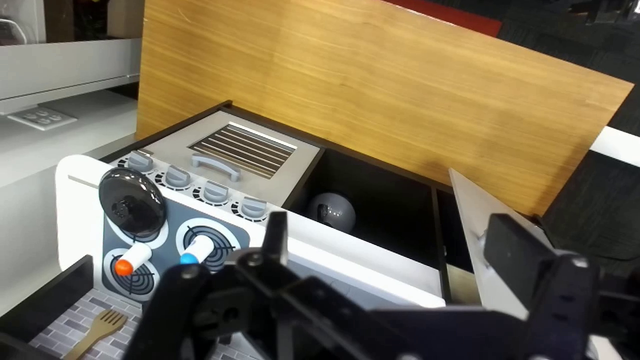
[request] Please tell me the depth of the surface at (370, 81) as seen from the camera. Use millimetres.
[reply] approximately 934 mm
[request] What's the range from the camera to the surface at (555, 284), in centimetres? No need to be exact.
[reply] approximately 10 cm
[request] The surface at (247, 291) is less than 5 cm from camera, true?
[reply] no
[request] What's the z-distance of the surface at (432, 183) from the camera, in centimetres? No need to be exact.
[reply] approximately 96 cm
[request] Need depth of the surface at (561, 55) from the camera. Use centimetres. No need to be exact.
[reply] approximately 134 cm
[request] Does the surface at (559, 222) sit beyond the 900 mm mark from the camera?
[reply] yes
